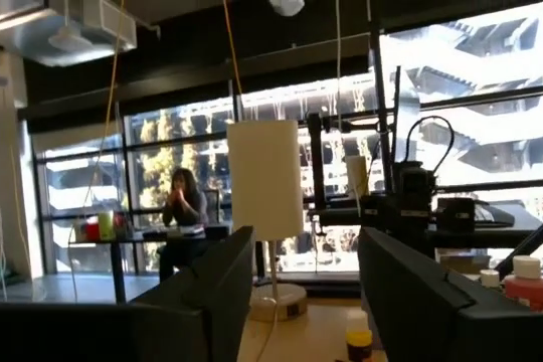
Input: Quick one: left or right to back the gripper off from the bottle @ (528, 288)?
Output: left
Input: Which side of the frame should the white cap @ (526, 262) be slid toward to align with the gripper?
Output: left
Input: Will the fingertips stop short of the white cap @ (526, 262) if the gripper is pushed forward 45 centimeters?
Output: No
